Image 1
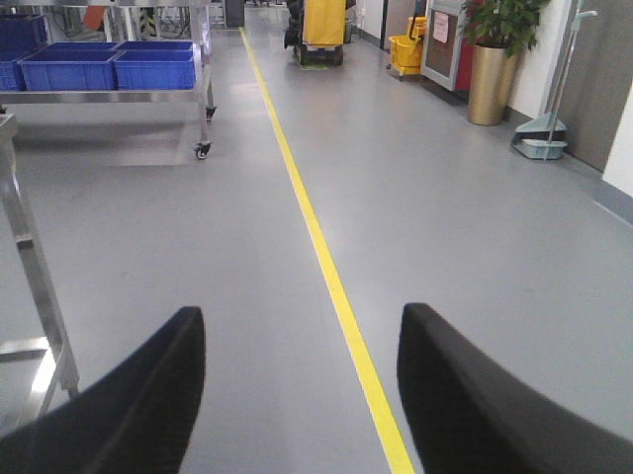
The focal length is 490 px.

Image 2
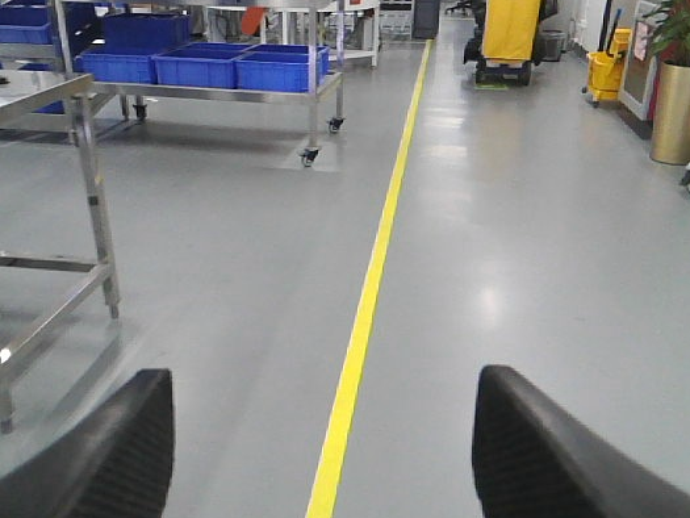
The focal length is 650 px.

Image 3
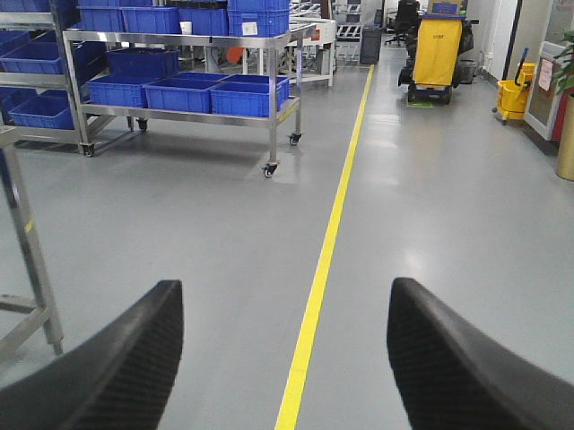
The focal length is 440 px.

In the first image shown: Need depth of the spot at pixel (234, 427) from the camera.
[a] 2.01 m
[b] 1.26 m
b

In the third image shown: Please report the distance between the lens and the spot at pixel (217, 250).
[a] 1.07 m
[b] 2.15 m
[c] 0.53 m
b

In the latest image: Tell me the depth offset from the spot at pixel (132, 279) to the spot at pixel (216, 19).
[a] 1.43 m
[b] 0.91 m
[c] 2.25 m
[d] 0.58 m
b

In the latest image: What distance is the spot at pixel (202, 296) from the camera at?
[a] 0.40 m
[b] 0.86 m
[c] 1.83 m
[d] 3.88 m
c

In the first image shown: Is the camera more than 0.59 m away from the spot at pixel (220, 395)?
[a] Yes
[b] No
a

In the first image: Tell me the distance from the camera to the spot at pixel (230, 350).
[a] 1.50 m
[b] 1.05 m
a

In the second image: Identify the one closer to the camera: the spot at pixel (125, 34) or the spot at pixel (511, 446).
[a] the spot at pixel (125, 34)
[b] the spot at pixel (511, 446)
b

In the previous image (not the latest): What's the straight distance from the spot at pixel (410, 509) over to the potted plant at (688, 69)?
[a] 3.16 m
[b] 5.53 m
a

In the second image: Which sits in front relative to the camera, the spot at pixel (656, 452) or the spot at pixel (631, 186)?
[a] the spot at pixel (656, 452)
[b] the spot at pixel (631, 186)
a

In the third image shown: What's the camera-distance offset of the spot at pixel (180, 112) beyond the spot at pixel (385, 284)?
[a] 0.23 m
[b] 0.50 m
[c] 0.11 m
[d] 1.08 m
d

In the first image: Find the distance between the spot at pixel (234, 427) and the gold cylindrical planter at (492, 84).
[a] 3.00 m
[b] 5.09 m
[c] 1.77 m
a

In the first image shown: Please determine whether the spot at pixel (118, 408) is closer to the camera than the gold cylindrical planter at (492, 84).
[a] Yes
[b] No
a

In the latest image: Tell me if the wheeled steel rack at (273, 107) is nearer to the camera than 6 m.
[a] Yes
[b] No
a

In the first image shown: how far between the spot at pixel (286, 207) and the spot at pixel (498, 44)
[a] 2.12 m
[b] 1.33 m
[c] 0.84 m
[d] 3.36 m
a

